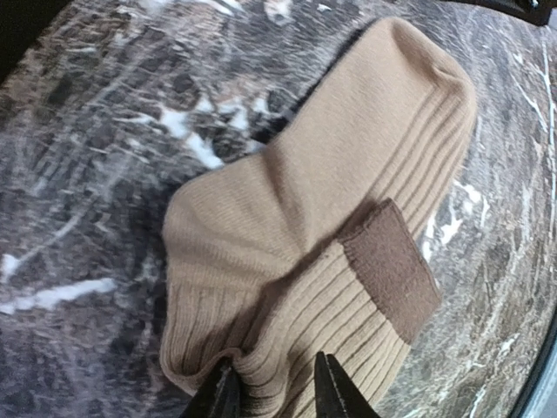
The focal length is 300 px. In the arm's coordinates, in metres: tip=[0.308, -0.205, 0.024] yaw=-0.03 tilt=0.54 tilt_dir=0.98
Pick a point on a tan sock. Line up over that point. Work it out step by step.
Tan sock: pixel (273, 280)
Where the gripper would land: (276, 365)
Offset right in the image ~ 0.000 m
Offset up in the image ~ 0.030 m
Image right, in the arm's axes = (cos(yaw), sin(yaw)) = (cos(-0.03), sin(-0.03)) = (1.000, -0.030)
Image up, in the arm's axes = (-sin(yaw), cos(yaw)) = (0.030, 1.000)
Move = offset right * image right + offset up * image up = 0.000 * (1.000, -0.030) + 0.030 * (0.030, 1.000) = (0.001, 0.030) m
New position = tip + move = (0.308, -0.205) + (0.001, 0.030) = (0.309, -0.175) m
Length of the move = sqrt(0.001**2 + 0.030**2) = 0.030 m
Lined up to begin with (within 0.02 m)? 0.030 >= 0.02, so no
